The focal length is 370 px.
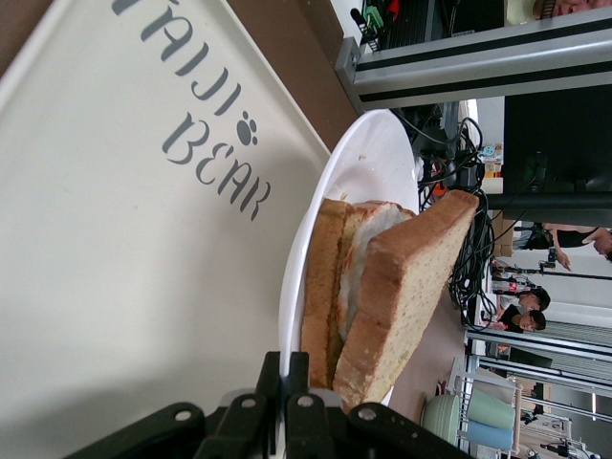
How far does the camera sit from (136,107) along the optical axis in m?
0.157

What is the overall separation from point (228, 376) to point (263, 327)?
39 mm

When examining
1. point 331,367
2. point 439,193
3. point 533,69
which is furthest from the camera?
point 439,193

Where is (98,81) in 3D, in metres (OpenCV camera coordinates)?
(-0.082, -0.059, 0.143)

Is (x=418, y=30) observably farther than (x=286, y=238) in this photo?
Yes

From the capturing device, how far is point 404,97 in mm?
335

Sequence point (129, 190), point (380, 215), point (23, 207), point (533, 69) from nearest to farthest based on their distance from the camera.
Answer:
point (23, 207) → point (129, 190) → point (380, 215) → point (533, 69)

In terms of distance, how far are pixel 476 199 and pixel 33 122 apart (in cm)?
22.7

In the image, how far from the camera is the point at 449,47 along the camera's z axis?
0.306 meters

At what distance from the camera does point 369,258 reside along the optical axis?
165mm

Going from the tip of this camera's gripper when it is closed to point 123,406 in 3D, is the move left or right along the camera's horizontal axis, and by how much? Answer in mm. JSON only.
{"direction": "left", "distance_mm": 69}

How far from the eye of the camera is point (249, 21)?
222mm

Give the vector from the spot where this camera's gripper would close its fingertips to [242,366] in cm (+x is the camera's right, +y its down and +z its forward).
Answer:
(-3.0, 1.9, 6.1)

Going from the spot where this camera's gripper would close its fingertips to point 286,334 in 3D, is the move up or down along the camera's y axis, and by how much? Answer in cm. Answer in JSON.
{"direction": "up", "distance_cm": 2.3}

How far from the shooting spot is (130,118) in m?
0.155

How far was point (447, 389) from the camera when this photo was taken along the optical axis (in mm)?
927

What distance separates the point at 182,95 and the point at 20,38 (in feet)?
0.215

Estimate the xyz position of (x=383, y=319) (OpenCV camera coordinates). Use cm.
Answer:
(3.4, 3.9, 16.8)

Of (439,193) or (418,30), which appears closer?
(418,30)

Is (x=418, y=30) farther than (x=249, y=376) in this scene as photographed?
Yes

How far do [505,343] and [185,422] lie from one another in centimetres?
138.0

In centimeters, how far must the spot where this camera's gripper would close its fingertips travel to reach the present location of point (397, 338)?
6.0

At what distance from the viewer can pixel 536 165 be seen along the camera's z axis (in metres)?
0.834

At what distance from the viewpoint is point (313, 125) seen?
29.3cm

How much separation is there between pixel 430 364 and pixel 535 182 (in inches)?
19.42

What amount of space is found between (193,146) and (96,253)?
0.070 m

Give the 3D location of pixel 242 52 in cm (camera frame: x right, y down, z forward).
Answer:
(-3.8, -10.3, 20.8)
